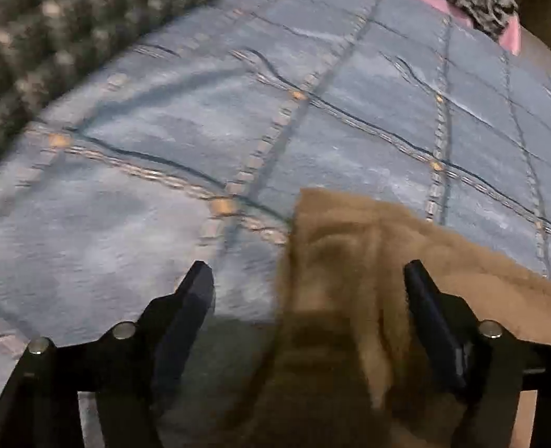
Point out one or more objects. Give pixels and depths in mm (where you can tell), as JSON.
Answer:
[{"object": "blue checked bedspread", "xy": [308, 76], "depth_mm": 261}, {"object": "dark plaid garment", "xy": [21, 24]}]

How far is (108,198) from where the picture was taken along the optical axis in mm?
168

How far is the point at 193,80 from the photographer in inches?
8.46

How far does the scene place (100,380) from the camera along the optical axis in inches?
2.42

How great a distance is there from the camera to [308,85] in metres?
0.255

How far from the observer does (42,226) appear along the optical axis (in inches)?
5.67

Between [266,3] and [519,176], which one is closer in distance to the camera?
[519,176]

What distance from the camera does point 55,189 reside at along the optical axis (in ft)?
0.522

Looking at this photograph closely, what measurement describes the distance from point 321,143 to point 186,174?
0.100 metres

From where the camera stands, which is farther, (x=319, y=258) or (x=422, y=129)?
(x=422, y=129)

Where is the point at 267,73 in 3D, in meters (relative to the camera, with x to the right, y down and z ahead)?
(-0.008, -0.124, 0.248)

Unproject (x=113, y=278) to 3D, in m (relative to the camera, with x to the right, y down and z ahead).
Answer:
(-0.082, 0.029, 0.146)

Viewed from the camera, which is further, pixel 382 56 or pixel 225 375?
pixel 382 56

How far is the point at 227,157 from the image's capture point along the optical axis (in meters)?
0.203

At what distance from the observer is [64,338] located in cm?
11.9

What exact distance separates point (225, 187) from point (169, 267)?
5.9 cm

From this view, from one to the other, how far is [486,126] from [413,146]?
157 mm

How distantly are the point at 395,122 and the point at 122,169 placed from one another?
0.734 feet
